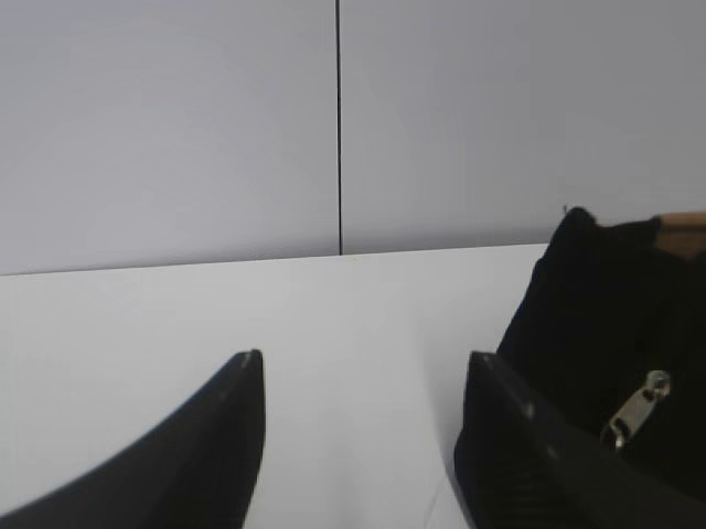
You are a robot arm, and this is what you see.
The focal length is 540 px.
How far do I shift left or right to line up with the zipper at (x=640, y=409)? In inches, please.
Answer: 3.9 inches to the right
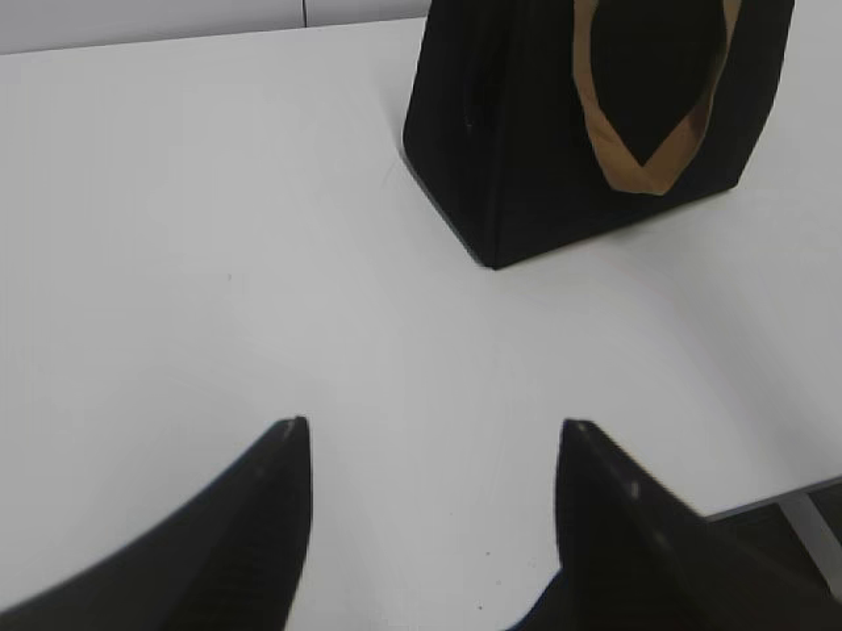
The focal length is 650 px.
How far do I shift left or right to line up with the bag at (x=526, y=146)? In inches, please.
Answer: 2.5 inches to the right
